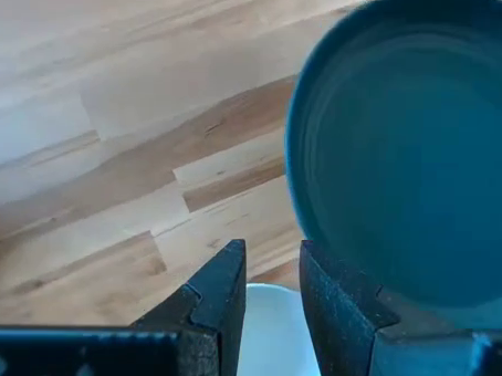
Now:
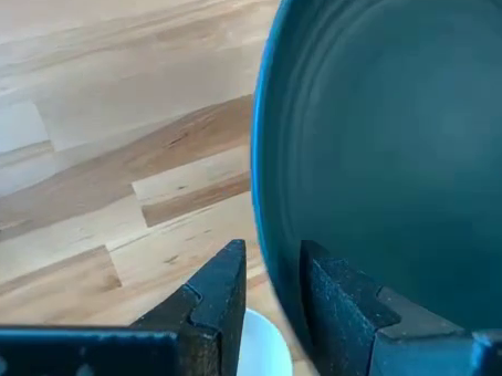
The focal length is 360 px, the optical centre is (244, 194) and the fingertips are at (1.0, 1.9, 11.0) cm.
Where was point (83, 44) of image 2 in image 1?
[123, 37]
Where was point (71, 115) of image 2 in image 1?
[114, 107]
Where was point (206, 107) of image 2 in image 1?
[242, 93]
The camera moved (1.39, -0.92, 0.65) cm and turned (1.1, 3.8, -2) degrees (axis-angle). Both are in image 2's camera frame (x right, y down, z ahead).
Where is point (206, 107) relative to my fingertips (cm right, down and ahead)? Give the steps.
In image 1: (242, 93)
Lens distortion: small
Corrected for the turn = (242, 93) rotated by (-1.1, -3.8, 2) degrees = (222, 100)
Shift in x = 222 - 206 = 16 px
Pixels from centre = 222 - 244 = -22 px
Depth = (focal length · move right - pixels from centre · move ahead) / shift = (360 · 1.39 - (-22) · 0.65) / 16 = (500.4 - (-14.3)) / 16 = 514.7 / 16 = 32.2 cm
Right of the camera = (x - centre x) · depth / focal length = (206 - 244) · 32.2 / 360 = -3.4 cm
Down from the camera = (y - centre y) · depth / focal length = (107 - 194) · 32.2 / 360 = -7.8 cm
Offset = (right, down, depth) - fingertips = (-3.4, -7.8, 32.2) - (1.0, 1.9, 11.0) = (-4.4, -9.7, 21.2) cm
Between the fingers? no
